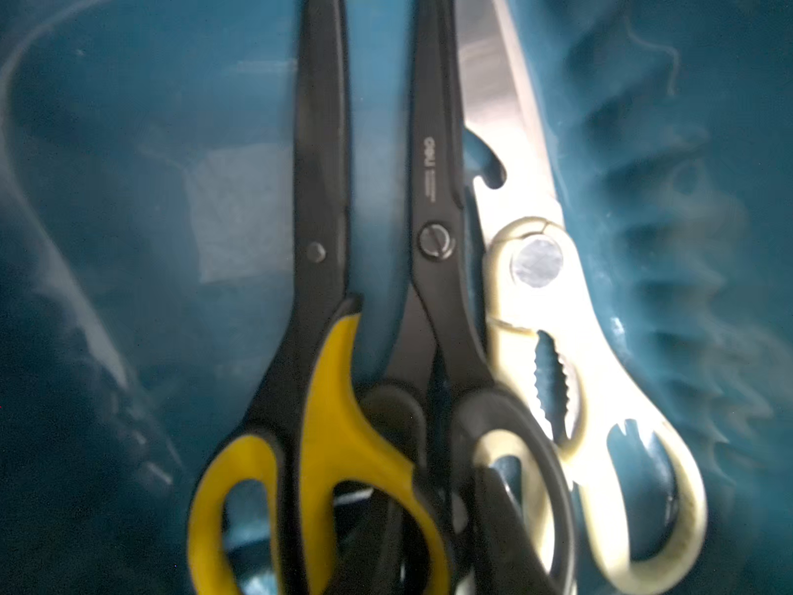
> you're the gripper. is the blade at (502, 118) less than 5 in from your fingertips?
Yes.
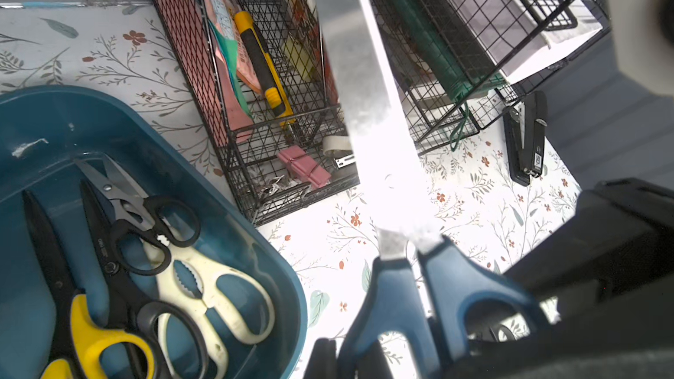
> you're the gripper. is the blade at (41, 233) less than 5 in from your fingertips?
No.
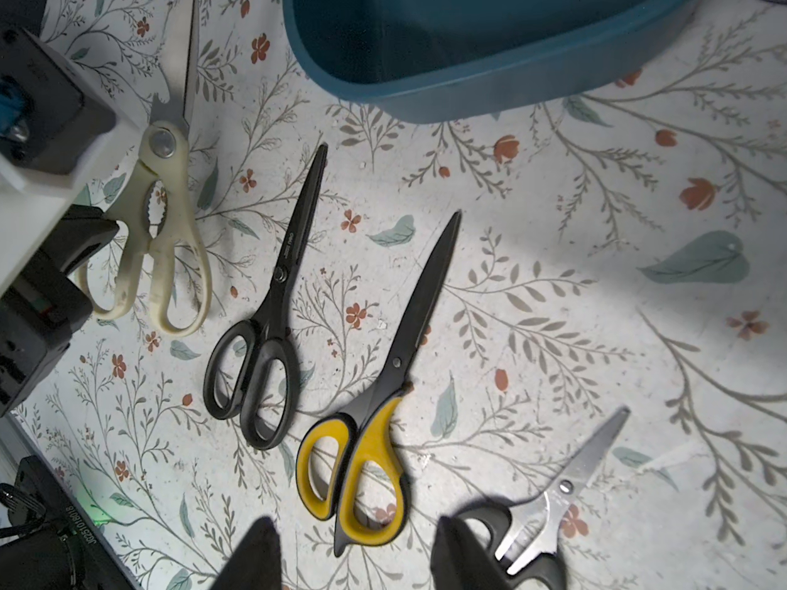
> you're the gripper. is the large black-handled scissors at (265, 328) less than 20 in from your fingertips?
Yes.
